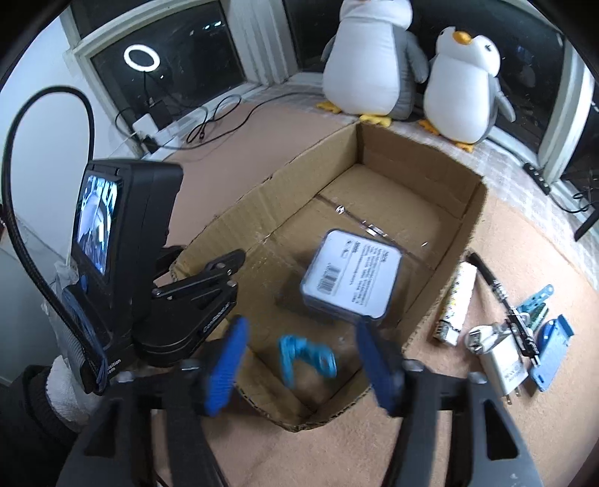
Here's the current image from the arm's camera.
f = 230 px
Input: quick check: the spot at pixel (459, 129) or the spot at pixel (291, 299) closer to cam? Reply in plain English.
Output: The spot at pixel (291, 299) is closest.
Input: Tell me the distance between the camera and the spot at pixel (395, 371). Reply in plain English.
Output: 7.1 cm, roughly.
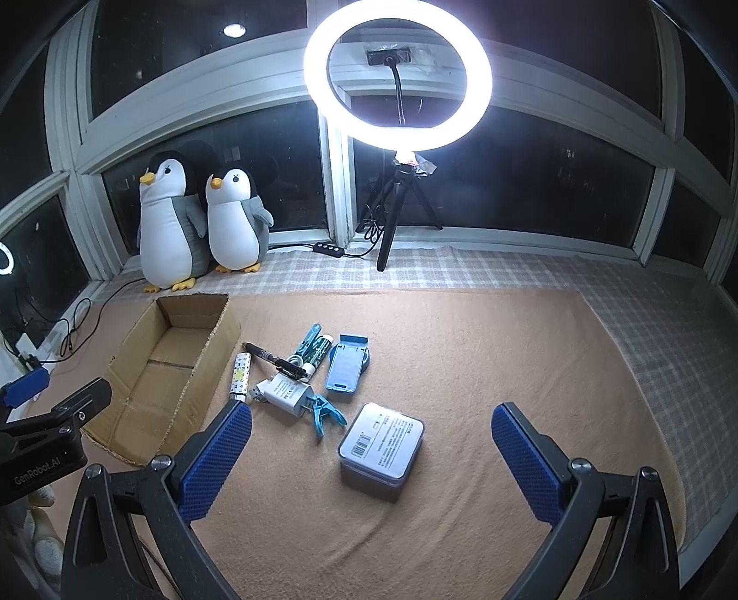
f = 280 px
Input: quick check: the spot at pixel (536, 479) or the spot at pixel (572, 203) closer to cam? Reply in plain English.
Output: The spot at pixel (536, 479) is closest.
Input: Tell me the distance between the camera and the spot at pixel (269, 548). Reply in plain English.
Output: 19.1 cm, roughly.
